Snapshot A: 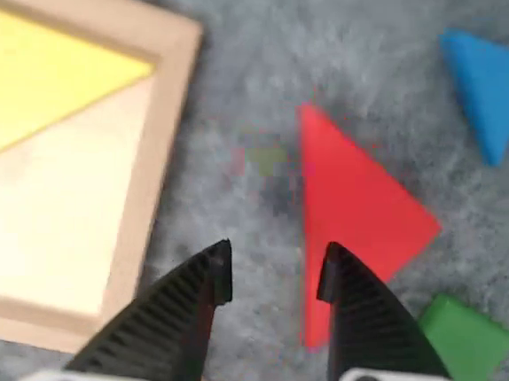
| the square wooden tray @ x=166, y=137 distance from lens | 5.0 in |
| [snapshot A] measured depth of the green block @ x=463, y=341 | 6.0 in |
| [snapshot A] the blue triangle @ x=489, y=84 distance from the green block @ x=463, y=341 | 3.7 in |
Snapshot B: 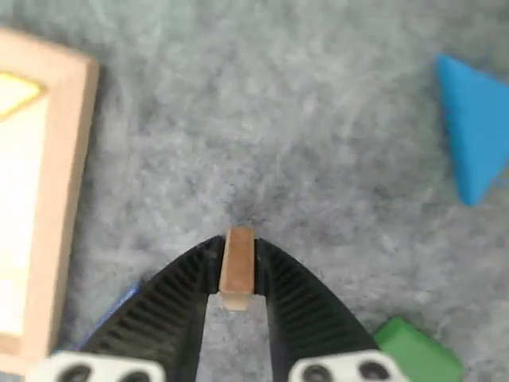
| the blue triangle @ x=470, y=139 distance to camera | 4.1 in |
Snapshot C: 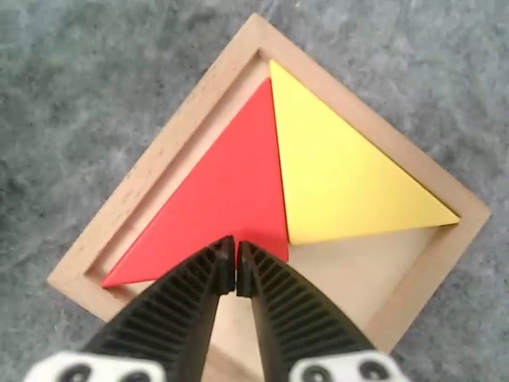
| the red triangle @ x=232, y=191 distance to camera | 5.2 in |
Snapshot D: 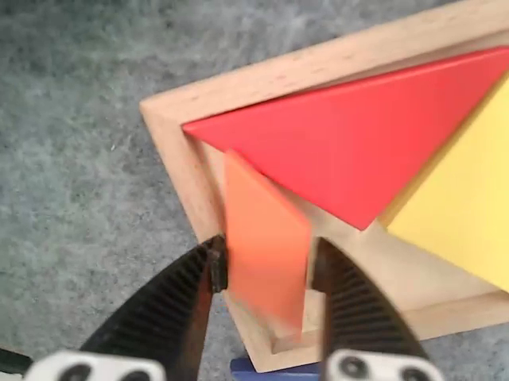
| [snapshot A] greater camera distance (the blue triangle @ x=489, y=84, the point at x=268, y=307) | The point at x=268, y=307 |
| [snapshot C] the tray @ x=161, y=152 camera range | 5.2 in |
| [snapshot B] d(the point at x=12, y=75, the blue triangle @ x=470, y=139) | 5.0 in |
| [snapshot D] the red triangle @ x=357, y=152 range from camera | 4.4 in |
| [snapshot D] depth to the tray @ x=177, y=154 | 4.4 in |
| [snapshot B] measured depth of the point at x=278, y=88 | 4.2 in |
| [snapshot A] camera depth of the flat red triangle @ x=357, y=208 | 5.5 in |
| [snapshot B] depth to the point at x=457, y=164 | 4.4 in |
